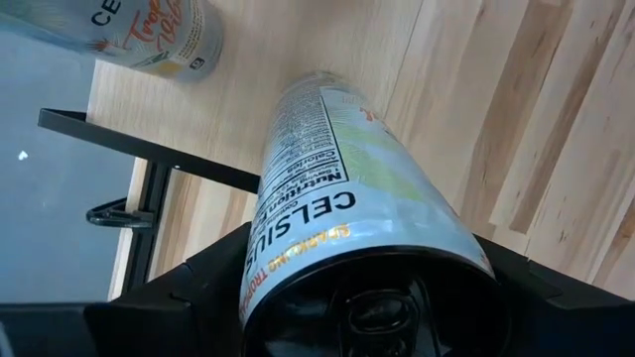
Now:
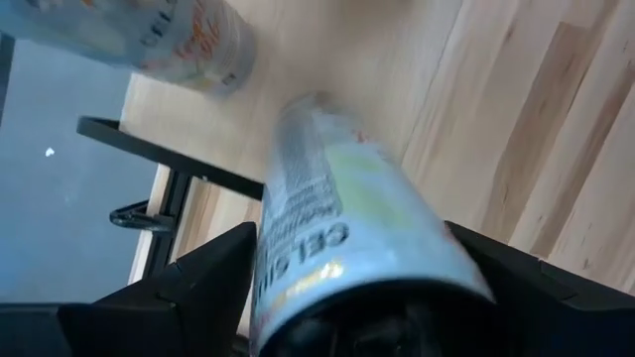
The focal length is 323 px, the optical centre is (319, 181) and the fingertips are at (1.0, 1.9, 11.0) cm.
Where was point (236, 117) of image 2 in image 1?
[207, 103]
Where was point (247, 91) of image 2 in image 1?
[217, 76]
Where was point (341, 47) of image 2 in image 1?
[312, 27]
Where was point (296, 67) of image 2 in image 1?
[266, 50]
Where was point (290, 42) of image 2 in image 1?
[259, 22]
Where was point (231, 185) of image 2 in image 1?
[212, 176]
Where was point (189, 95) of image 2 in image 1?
[157, 83]
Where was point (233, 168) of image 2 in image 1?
[209, 156]
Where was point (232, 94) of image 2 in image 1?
[202, 80]
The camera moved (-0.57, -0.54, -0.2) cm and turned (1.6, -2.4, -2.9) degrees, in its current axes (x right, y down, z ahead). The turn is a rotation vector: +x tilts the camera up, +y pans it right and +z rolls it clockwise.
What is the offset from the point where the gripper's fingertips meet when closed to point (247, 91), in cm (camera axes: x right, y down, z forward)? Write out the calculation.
Match in image 1: (217, 76)
Lens distortion: small
Without the rotation = (217, 76) rotated by (-1.6, 2.4, 2.9) degrees = (238, 82)
Parallax in x = 238 - 247 = -9 px, too small to triangulate
Estimated depth ~ 21.4 cm
Right of the camera = (x - centre x) * depth / focal length = (247 - 319) * 21.4 / 323 = -4.8 cm
Down from the camera = (y - centre y) * depth / focal length = (91 - 181) * 21.4 / 323 = -6.0 cm
From the fingertips = (right, down, depth) - fingertips = (-4.8, -6.0, 21.4) - (1.0, 1.9, 11.0) = (-5.8, -7.9, 10.4) cm
Is that point where the fingertips would close? no
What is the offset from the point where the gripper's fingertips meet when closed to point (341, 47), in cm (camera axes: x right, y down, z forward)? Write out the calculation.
Match in image 1: (312, 27)
Lens distortion: small
Without the rotation = (312, 27) rotated by (-1.6, 2.4, 2.9) degrees = (333, 38)
Parallax in y = 38 - 47 = -9 px, too small to triangulate
Estimated depth ~ 20.3 cm
Right of the camera = (x - centre x) * depth / focal length = (341 - 319) * 20.3 / 323 = 1.4 cm
Down from the camera = (y - centre y) * depth / focal length = (47 - 181) * 20.3 / 323 = -8.4 cm
From the fingertips = (right, down, depth) - fingertips = (1.4, -8.4, 20.3) - (1.0, 1.9, 11.0) = (0.4, -10.3, 9.3) cm
Is that point where the fingertips would close? no
